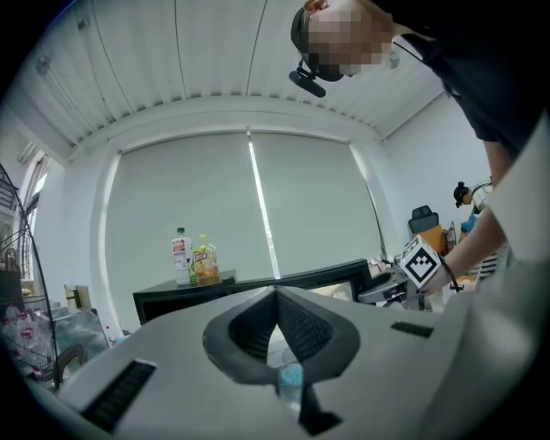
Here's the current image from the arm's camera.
Please tell me whether the spot at (x=380, y=223) or the spot at (x=170, y=269) is farther from the camera.

the spot at (x=380, y=223)

The spot at (x=291, y=197): less than 300 cm from camera? Reply YES or NO.

YES

From this vantage point, how far off is the spot at (x=169, y=143)? Answer in centimeters.

approx. 117 cm

Does the spot at (x=343, y=172) lie farther from the camera than the spot at (x=357, y=287)? Reply YES or NO.

YES

Estimate how far the spot at (x=298, y=106) lies from the spot at (x=380, y=223) in the physical scene. Answer in centimeters.

approx. 209 cm

what depth is the spot at (x=298, y=106) at
Answer in centimeters.

approx. 140 cm

